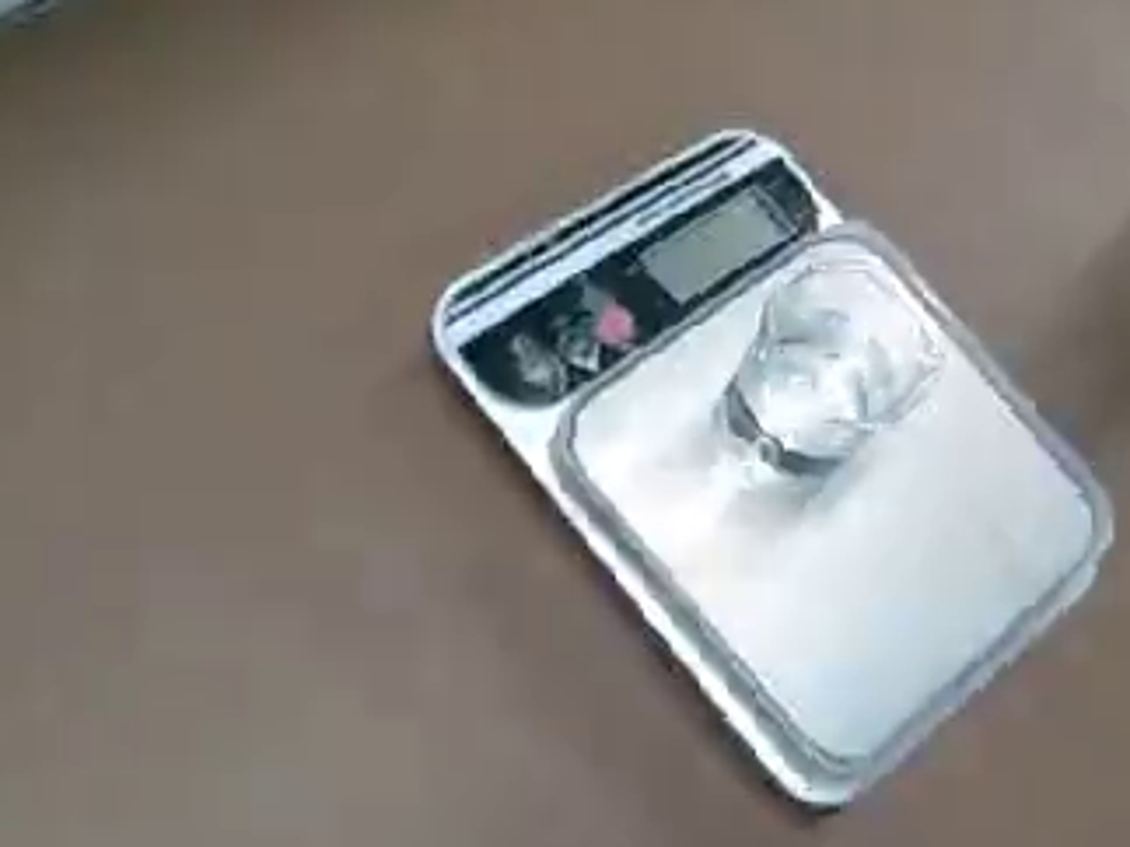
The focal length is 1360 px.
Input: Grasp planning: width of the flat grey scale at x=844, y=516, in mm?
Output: Around 205 mm across.
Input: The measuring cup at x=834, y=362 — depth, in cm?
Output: I'd say 44.4 cm.
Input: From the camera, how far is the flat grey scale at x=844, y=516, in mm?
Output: It's roughly 432 mm from the lens.
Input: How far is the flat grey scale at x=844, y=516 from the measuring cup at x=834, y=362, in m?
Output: ~0.052 m
